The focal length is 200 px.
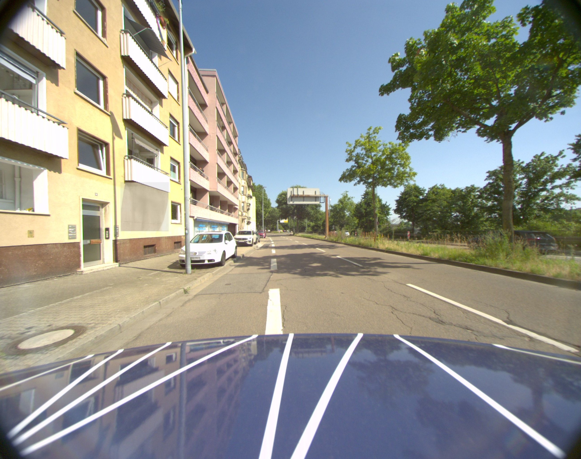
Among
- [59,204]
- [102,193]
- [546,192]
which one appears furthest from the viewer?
[546,192]

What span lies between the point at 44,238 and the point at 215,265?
4.93 meters

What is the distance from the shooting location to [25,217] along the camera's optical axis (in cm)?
596

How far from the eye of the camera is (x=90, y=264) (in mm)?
7894

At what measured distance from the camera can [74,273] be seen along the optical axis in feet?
22.7

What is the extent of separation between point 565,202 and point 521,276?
884 inches

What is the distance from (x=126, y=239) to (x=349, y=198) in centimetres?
5981

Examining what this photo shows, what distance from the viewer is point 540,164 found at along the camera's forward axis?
738 inches

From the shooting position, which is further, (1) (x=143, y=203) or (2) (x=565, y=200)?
(2) (x=565, y=200)

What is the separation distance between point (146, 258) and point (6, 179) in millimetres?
5494

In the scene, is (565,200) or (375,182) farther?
(565,200)

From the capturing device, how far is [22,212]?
20.8 feet

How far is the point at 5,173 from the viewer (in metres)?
6.14

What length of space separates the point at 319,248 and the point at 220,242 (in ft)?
34.0

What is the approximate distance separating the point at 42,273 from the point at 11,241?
1159 mm

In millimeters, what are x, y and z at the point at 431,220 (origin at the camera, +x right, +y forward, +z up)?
(19419, 28421, 1572)

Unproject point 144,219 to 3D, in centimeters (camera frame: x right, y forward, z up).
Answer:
(-738, 1026, 61)

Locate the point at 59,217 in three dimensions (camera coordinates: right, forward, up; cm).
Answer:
(-740, 652, 45)

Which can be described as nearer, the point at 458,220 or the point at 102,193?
the point at 102,193

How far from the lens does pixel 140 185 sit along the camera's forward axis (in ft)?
31.7

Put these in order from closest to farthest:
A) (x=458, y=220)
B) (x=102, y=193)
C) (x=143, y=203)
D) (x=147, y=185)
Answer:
(x=102, y=193)
(x=147, y=185)
(x=143, y=203)
(x=458, y=220)

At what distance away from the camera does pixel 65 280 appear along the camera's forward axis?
663cm

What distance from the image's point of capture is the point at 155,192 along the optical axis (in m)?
11.3
